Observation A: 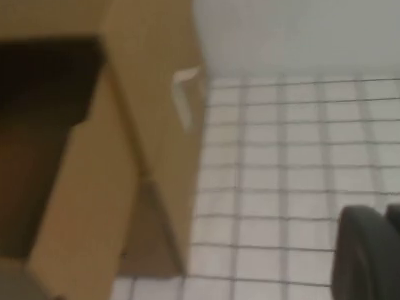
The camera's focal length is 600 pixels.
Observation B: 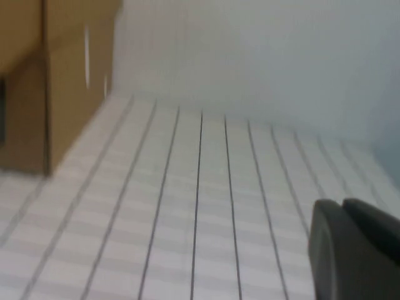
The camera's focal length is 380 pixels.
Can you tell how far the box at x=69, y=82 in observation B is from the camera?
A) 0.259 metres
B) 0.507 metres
B)
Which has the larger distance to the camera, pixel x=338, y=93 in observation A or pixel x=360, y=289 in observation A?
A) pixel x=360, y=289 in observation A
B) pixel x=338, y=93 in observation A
B)
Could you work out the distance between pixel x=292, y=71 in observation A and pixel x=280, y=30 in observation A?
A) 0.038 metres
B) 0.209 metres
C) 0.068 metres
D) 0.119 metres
C)
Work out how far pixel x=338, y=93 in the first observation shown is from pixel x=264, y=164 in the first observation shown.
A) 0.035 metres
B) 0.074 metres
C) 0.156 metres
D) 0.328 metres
C)
